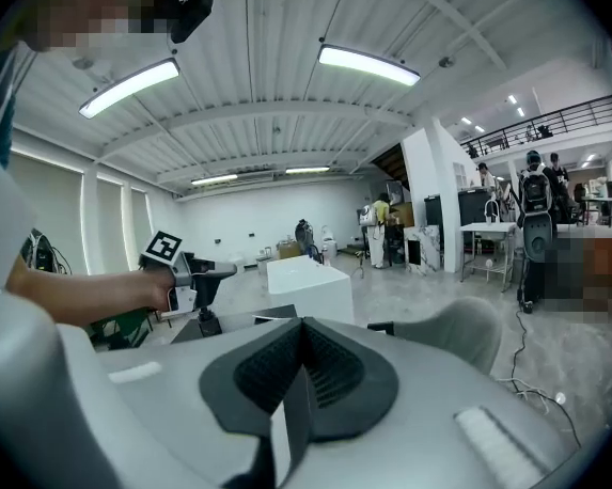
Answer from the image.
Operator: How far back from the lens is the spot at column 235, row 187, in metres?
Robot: 4.160 metres
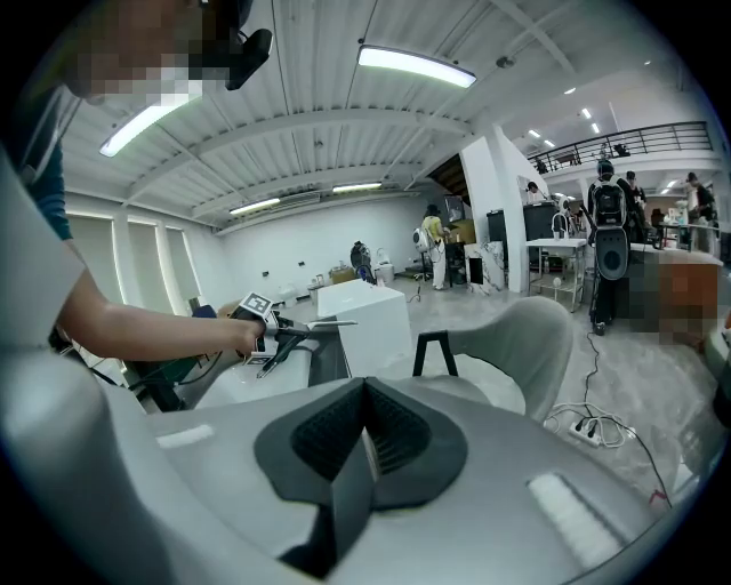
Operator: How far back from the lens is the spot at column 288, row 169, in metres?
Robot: 2.706 metres
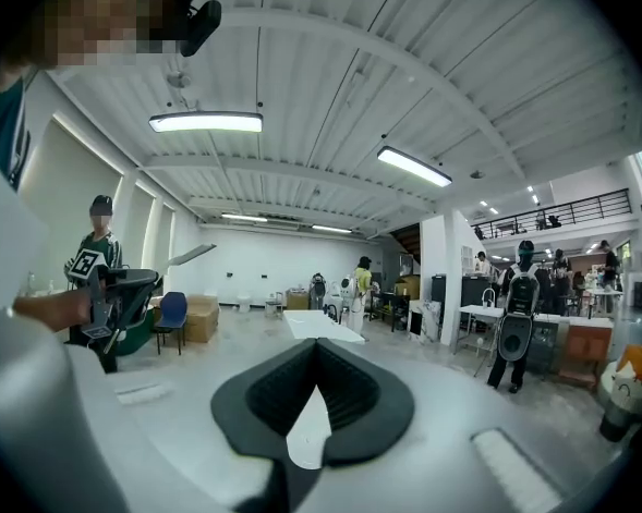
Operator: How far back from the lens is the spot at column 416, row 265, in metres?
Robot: 4.704 metres
